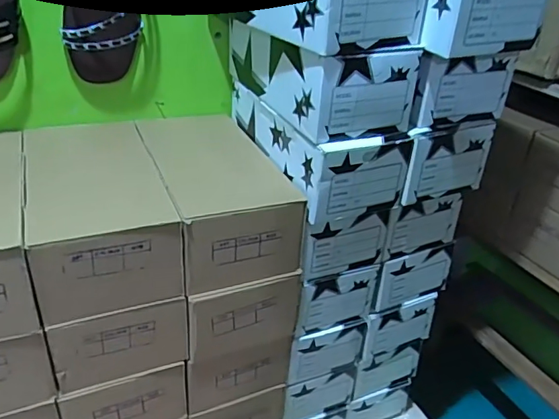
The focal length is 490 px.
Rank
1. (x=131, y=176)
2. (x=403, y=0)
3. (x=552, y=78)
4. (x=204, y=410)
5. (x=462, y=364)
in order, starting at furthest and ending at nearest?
(x=462, y=364) > (x=552, y=78) > (x=204, y=410) > (x=131, y=176) > (x=403, y=0)

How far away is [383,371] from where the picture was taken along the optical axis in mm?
789

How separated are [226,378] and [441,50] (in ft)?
1.513

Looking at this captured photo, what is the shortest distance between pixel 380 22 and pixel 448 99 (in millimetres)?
141

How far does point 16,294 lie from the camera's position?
44.4cm

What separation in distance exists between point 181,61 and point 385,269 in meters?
0.401

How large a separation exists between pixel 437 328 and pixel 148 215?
920 millimetres

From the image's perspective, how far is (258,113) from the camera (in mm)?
636

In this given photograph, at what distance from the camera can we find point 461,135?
58.6 cm

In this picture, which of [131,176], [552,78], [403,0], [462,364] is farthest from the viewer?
[462,364]

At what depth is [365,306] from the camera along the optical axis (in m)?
0.687

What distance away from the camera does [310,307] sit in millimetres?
631

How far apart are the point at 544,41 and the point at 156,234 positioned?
61.3cm

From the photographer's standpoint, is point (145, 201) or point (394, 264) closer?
point (145, 201)

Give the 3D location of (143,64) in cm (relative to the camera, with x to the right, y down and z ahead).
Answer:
(-18.3, -19.5, 66.3)

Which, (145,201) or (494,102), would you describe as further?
(494,102)

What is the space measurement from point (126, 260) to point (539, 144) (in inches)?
24.56

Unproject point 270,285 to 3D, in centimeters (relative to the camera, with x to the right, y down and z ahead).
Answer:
(-1.1, 8.8, 57.4)

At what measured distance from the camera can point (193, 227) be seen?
1.613 ft

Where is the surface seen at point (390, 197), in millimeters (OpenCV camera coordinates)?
(133, -14, 587)

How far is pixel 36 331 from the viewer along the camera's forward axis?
0.469 metres

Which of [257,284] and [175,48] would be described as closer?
[257,284]

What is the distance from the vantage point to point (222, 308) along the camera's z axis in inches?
21.96
